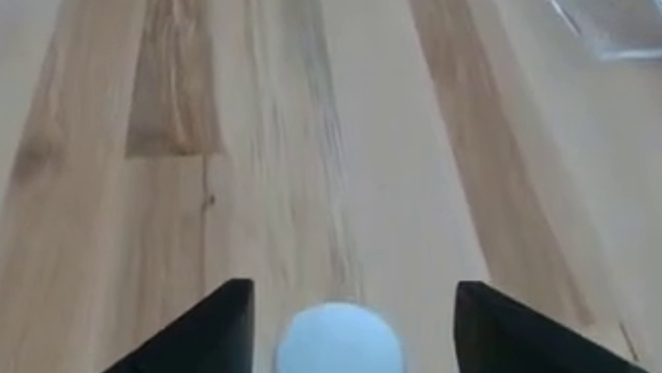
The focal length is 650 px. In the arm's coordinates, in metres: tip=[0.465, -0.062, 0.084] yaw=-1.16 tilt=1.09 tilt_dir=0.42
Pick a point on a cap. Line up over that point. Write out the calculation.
Cap: at (336, 363)
Where the gripper would land: (354, 326)
Error right in the image ~ -0.003 m
Error up in the image ~ -0.007 m
Image right, in the arm's axes = (cos(yaw), sin(yaw)) = (cos(-1.16), sin(-1.16)) = (0.399, -0.917)
Image up, in the arm's axes = (-sin(yaw), cos(yaw)) = (0.917, 0.399)
Move = error right * image right + error up * image up = -0.003 * (0.399, -0.917) + (-0.007) * (0.917, 0.399) = (-0.008, 0.000) m
Goal = tip + move = (0.465, -0.062) + (-0.008, 0.000) = (0.457, -0.062) m
Length of the move = sqrt((-0.008)**2 + 0.000**2) = 0.008 m
Lined up to begin with (within 0.02 m)? 0.008 < 0.02, so yes
